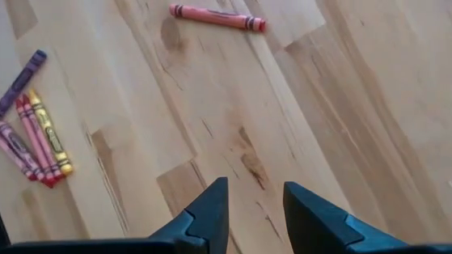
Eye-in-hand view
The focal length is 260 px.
**Question:** After rotating the image 180 degrees, would the pink crayon near 48,180 be shown higher than the yellow crayon near 44,121?
a: no
b: yes
**Answer:** b

**Question:** If someone said the camera shows the red crayon near 44,145 on the gripper's left, would you disagree or agree?
a: disagree
b: agree
**Answer:** b

